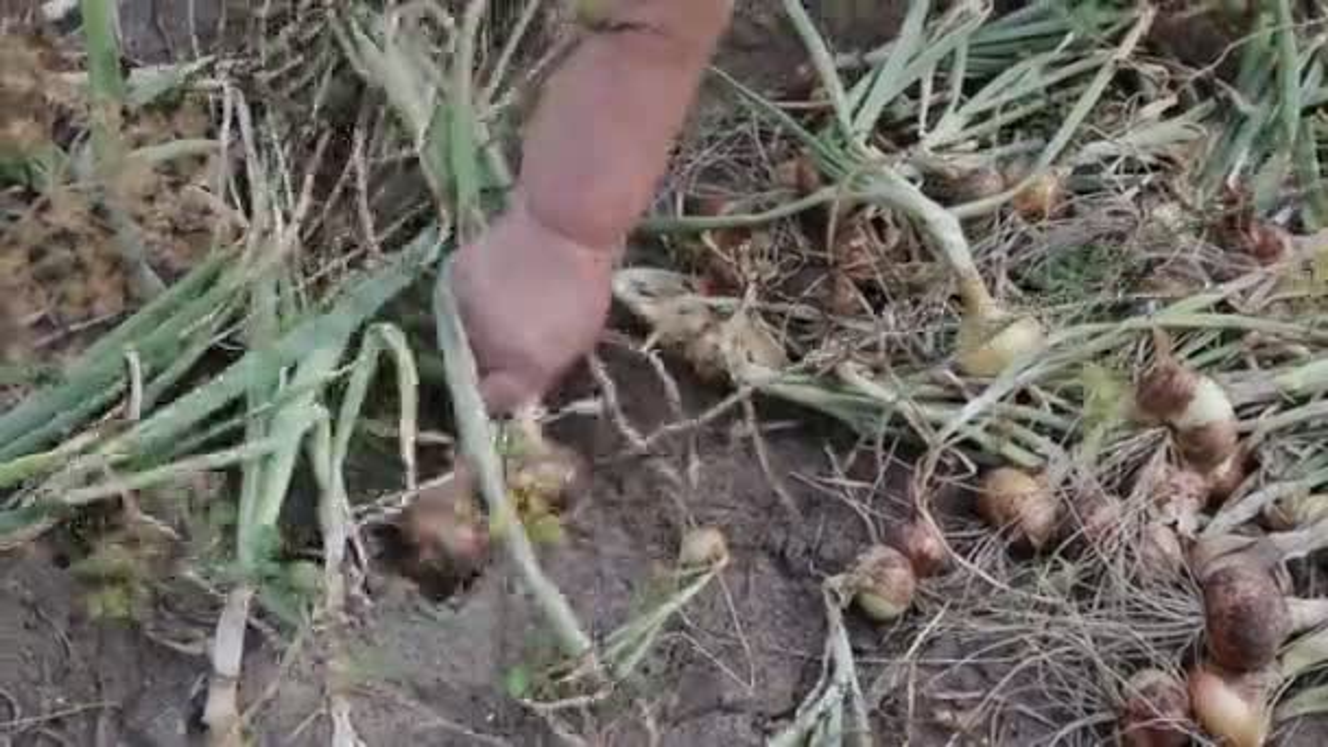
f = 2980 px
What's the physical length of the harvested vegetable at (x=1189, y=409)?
0.07 m.
